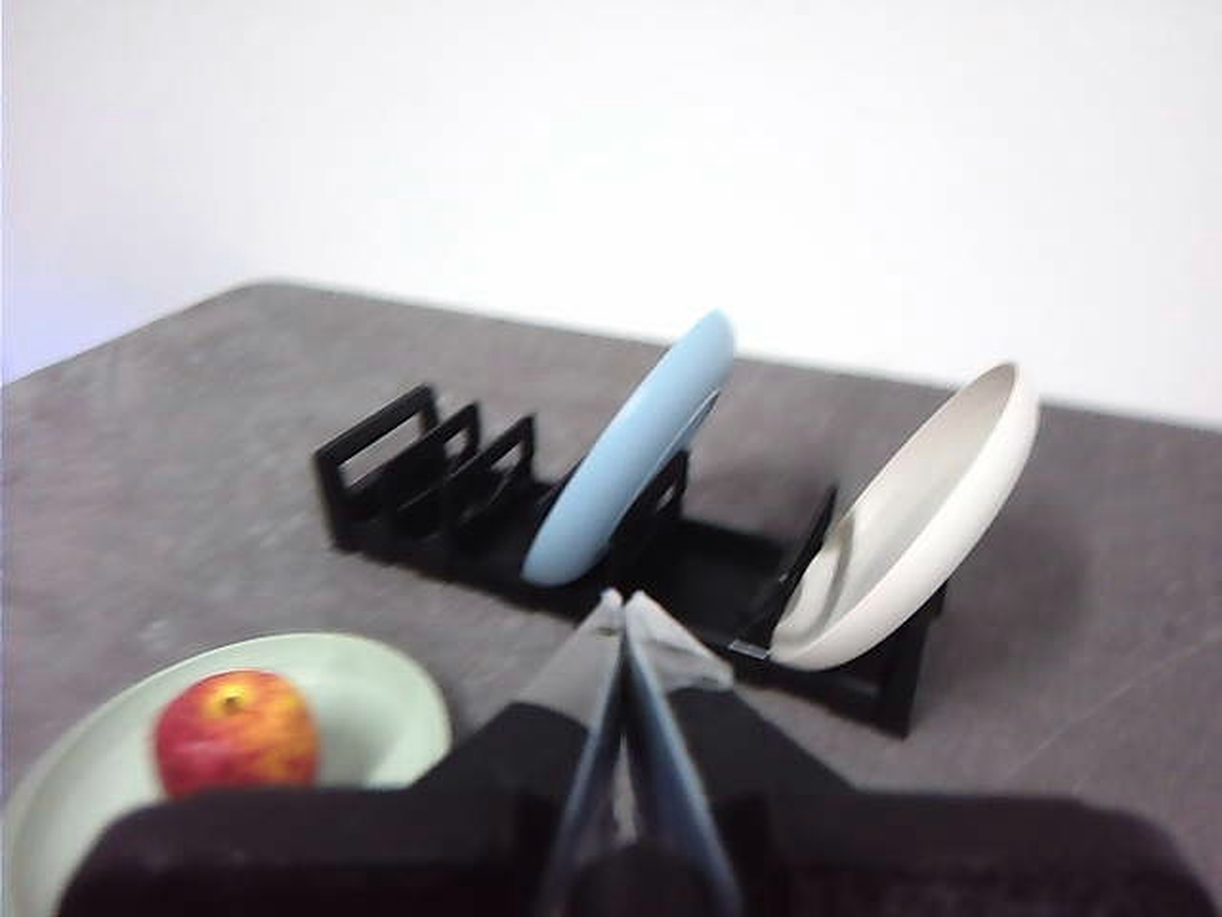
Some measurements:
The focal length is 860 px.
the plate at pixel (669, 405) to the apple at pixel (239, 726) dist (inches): 10
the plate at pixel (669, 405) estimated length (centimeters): 18
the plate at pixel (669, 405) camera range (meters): 0.43
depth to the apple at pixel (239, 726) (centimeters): 39
